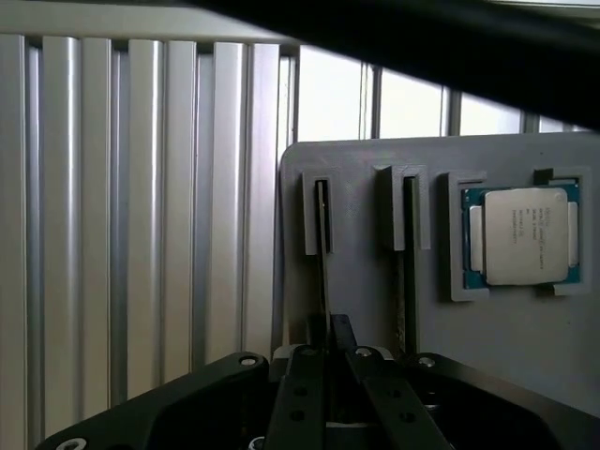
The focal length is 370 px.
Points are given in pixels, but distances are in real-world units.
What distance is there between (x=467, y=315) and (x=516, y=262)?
34 millimetres

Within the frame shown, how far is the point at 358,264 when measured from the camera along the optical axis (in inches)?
6.97

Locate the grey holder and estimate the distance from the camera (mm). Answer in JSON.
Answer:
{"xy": [369, 292], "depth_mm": 177}

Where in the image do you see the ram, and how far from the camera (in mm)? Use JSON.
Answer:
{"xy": [322, 235], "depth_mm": 160}

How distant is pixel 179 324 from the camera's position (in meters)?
0.179

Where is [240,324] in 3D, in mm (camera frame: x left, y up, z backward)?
(29, -47, -181)

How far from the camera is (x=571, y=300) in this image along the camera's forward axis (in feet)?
0.592

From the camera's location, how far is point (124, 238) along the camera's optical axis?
17.9 cm

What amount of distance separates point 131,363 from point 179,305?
37 millimetres

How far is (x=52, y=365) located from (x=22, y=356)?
15 mm

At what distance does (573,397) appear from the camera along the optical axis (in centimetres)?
18.2

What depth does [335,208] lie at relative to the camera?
0.176 metres

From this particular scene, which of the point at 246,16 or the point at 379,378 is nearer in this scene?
the point at 379,378

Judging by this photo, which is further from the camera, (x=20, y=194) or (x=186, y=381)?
(x=20, y=194)

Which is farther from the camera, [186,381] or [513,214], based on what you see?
[513,214]

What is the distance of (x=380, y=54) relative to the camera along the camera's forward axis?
180 mm

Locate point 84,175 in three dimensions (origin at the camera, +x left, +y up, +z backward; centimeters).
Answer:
(10.3, 2.6, -17.6)

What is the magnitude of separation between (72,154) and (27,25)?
6.4 centimetres

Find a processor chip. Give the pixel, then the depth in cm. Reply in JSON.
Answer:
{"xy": [521, 235], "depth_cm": 16.4}

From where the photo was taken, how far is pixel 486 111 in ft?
0.599
